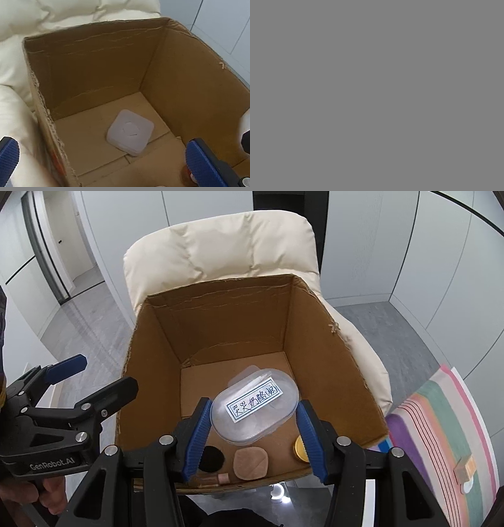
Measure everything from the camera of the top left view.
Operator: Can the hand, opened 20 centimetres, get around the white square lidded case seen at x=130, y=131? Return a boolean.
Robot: True
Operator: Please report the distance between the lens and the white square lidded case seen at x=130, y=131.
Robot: 38.9 centimetres from the camera.
